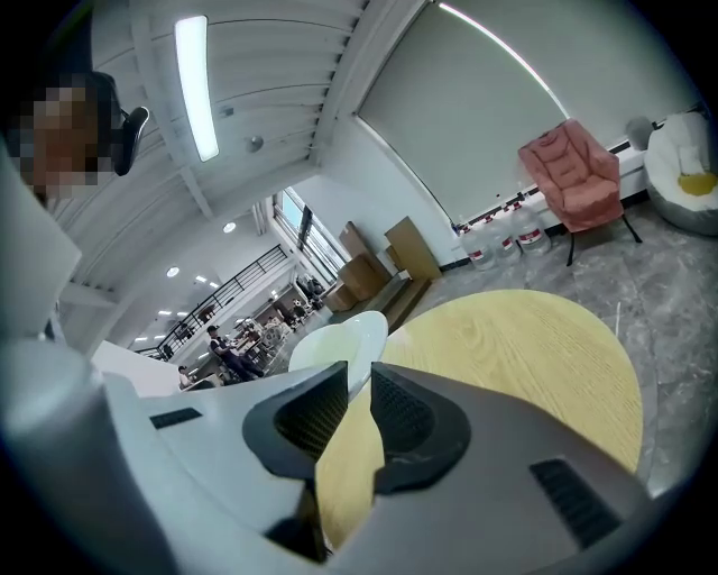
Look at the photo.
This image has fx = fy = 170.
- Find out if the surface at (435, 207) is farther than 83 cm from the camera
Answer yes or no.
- yes
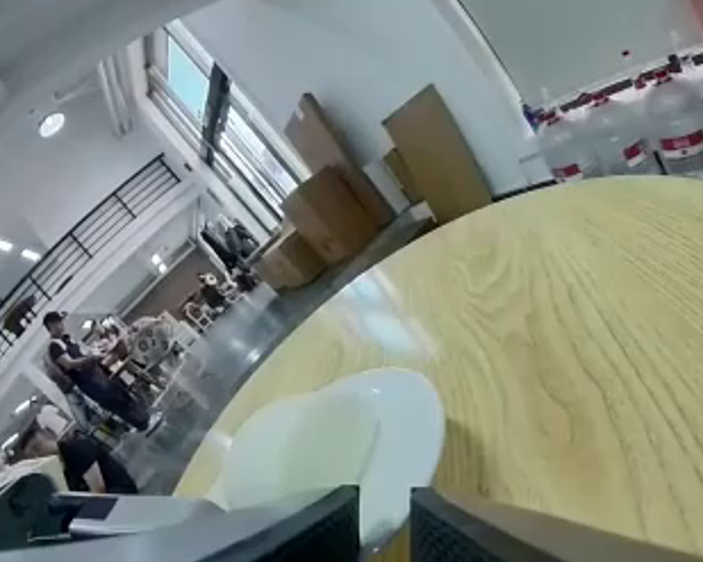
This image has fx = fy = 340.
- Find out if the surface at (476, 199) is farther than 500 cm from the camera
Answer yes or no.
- no
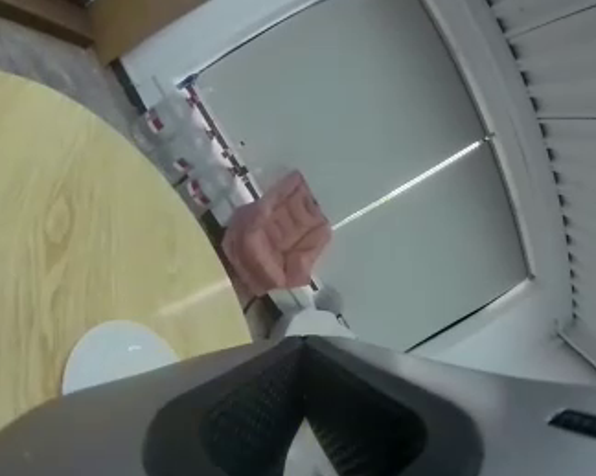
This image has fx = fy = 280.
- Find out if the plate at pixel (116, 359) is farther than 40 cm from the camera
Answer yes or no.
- no
